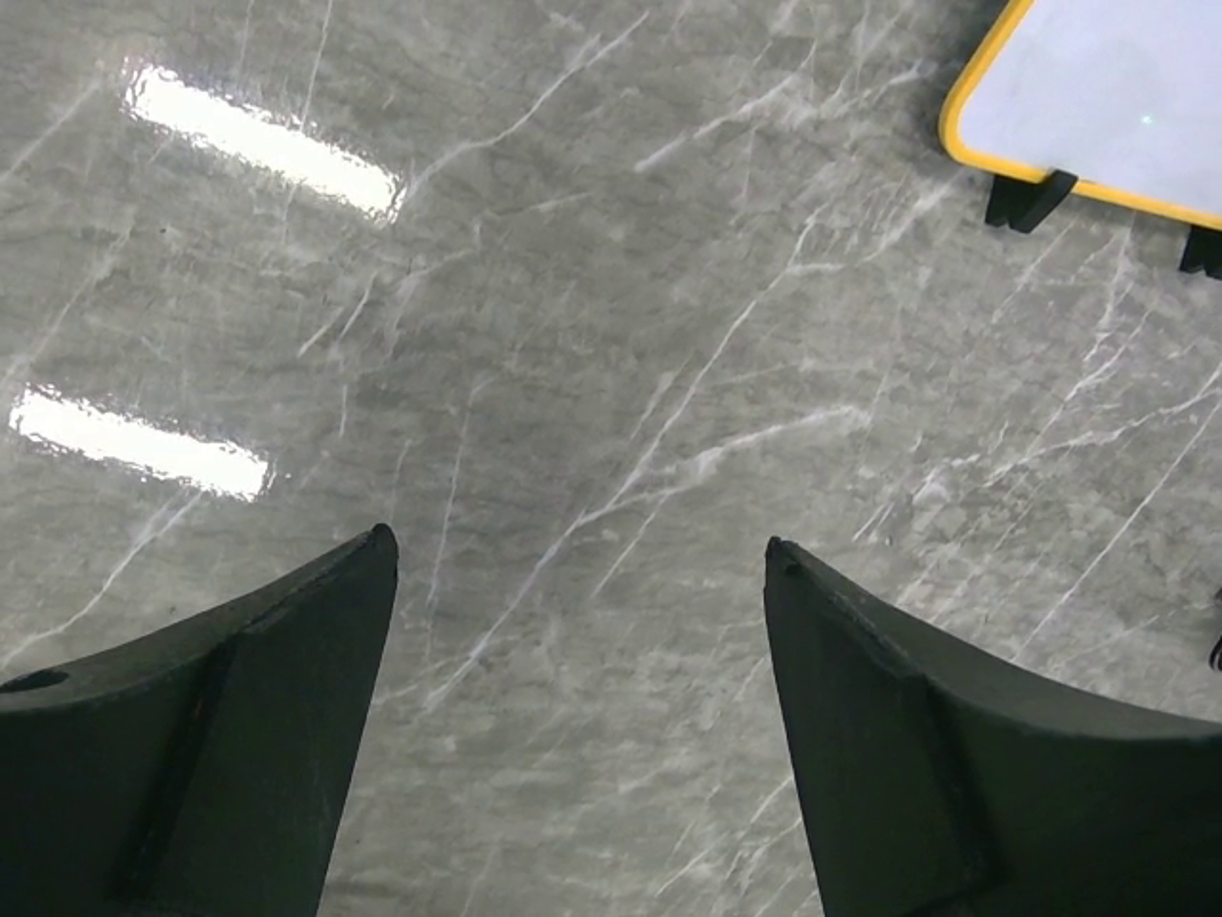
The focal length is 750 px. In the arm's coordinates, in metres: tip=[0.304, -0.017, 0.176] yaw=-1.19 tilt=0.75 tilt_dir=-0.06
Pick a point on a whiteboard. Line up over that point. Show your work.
Whiteboard: pixel (1100, 90)
Where the gripper would land: (445, 421)
Error right in the picture ≈ 0.264 m
Error up in the picture ≈ 0.135 m
Picture right, in the arm's axes = (cos(yaw), sin(yaw)) = (cos(-1.19), sin(-1.19)) = (0.372, -0.928)
Picture up, in the arm's axes = (-sin(yaw), cos(yaw)) = (0.928, 0.372)
Move = error right · picture right + error up · picture up = 0.264 · (0.372, -0.928) + 0.135 · (0.928, 0.372) = (0.223, -0.195) m
Goal = tip + move = (0.304, -0.017) + (0.223, -0.195) = (0.527, -0.212) m
Length of the move = √(0.223² + (-0.195)²) = 0.296 m
Lined up before the move (within 0.02 m)? 0.296 ≥ 0.02, so no
